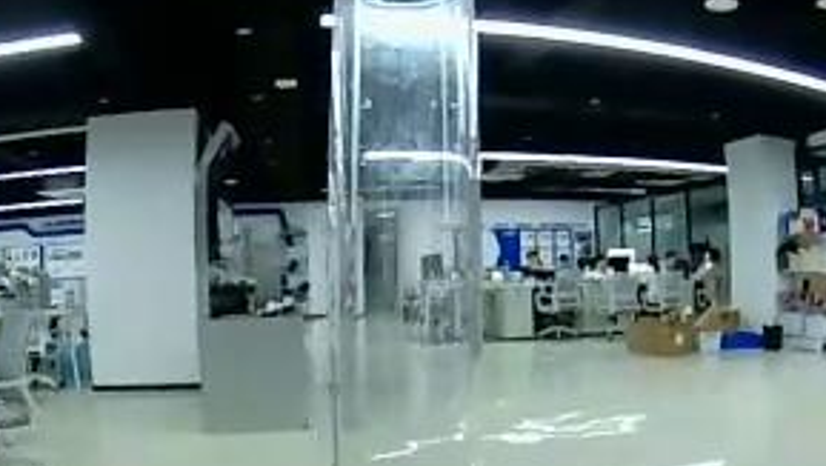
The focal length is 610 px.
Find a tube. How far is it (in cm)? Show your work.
Position in the image: (401, 98)
Edges: (336, 455), (476, 453)
Apparent span = sqrt((476 - 336)**2 + (455 - 453)**2) = 140 px
Real span ~ 2.1 cm
Distance = focal length * real span / apparent span = 610 * 2.1 / 140 = 9.2 cm
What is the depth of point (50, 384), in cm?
440.5
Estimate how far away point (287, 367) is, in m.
3.70
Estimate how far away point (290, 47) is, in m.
4.09
